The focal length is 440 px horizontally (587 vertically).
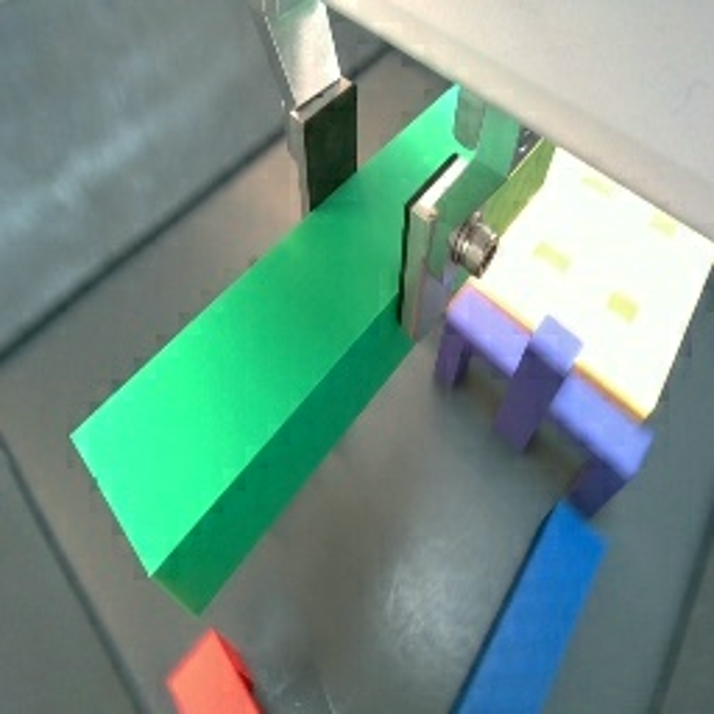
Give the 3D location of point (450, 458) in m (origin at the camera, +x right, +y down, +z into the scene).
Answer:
(0.086, 0.065, 0.369)

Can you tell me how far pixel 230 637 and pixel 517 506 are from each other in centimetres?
23.3

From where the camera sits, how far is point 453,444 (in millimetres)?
374

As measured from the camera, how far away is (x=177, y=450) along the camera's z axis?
113mm

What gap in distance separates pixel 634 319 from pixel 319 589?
1.011 ft

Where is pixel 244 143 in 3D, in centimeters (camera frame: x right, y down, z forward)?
(-12.8, -19.5, 52.9)

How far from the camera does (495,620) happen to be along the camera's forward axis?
302 millimetres

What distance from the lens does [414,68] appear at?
632 millimetres

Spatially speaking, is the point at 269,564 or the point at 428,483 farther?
the point at 428,483

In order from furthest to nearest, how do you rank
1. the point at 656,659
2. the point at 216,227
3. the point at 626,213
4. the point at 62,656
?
the point at 216,227, the point at 626,213, the point at 656,659, the point at 62,656

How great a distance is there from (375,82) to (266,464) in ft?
1.93

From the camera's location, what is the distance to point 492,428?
381 millimetres

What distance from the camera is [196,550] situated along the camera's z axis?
11.1 cm

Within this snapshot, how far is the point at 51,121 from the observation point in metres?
0.42

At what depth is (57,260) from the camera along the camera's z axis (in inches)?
16.81

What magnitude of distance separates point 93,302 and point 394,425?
317 millimetres

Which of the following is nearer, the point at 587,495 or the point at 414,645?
the point at 414,645

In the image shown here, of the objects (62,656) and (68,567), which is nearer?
(62,656)

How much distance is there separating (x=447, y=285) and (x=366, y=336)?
0.088ft

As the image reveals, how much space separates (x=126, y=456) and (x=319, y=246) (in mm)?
75

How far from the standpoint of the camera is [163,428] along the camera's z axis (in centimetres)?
11.6

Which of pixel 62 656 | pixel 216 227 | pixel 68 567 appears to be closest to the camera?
pixel 62 656

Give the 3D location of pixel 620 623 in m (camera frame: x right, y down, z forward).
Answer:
(0.198, 0.146, 0.314)
